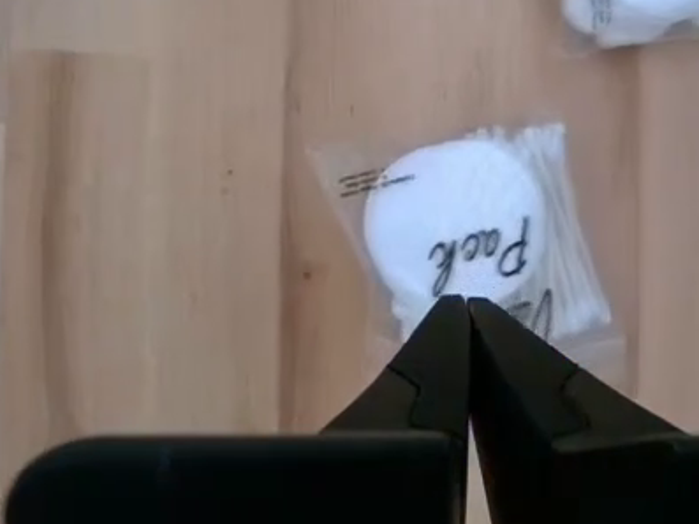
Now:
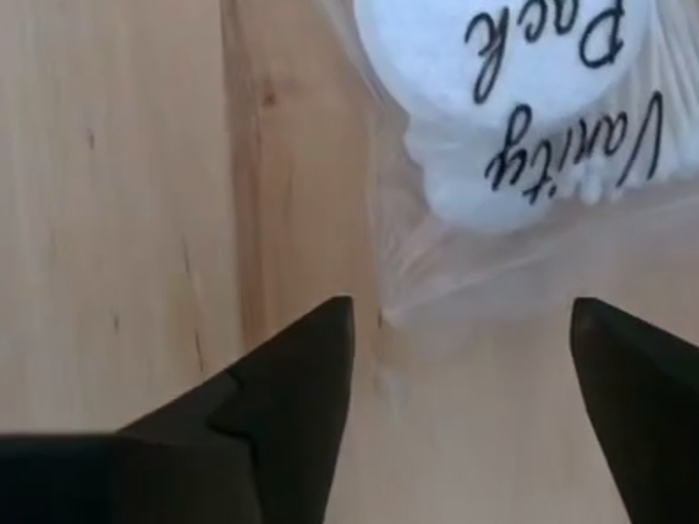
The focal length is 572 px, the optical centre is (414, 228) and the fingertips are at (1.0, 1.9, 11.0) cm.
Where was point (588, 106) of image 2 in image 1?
[505, 297]
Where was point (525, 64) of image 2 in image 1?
[465, 273]
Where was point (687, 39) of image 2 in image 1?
[572, 253]
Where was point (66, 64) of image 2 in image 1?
[182, 251]
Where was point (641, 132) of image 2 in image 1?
[538, 312]
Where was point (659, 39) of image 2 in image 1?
[550, 258]
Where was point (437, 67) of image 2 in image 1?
[411, 274]
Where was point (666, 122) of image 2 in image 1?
[556, 305]
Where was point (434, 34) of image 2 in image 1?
[410, 253]
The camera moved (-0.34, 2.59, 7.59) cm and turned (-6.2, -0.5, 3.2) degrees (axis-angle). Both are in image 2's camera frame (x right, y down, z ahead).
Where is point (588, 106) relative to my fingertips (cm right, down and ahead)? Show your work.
Match in image 1: (505, 297)
Lens distortion: small
Corrected for the turn = (505, 297) rotated by (6.2, 0.5, -3.2) degrees = (511, 230)
Parallax in y = 230 - 106 = 124 px
Pixels from centre = 230 - 228 = 2 px
Depth = (focal length * move down - pixels from centre * move ahead) / parallax = (572 * 2.59 - 2 * 7.59) / 124 = (1481.48 - 15.18) / 124 = 1466.3 / 124 = 11.8 cm
Right of the camera = (x - centre x) * depth / focal length = (588 - 414) * 11.8 / 572 = 3.6 cm
Down from the camera = (y - centre y) * depth / focal length = (106 - 228) * 11.8 / 572 = -2.5 cm
From the fingertips = (right, down, depth) - fingertips = (3.6, -2.5, 11.8) - (1.0, 1.9, 11.0) = (2.6, -4.4, 0.8) cm
Between the fingers? no
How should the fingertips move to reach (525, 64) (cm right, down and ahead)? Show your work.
Match in image 1: (465, 273)
Lens distortion: small
Corrected for the turn = (465, 273) rotated by (6.2, 0.5, -3.2) degrees = (471, 208)
Parallax in y = 208 - 64 = 144 px
Pixels from centre = 208 - 228 = -20 px
Depth = (focal length * move down - pixels from centre * move ahead) / parallax = (572 * 2.59 - (-20) * 7.59) / 144 = (1481.48 - (-151.8)) / 144 = 1633.28 / 144 = 11.3 cm
Right of the camera = (x - centre x) * depth / focal length = (525 - 414) * 11.3 / 572 = 2.2 cm
Down from the camera = (y - centre y) * depth / focal length = (64 - 228) * 11.3 / 572 = -3.2 cm
From the fingertips = (right, down, depth) - fingertips = (2.2, -3.2, 11.3) - (1.0, 1.9, 11.0) = (1.2, -5.1, 0.3) cm
Between the fingers? no
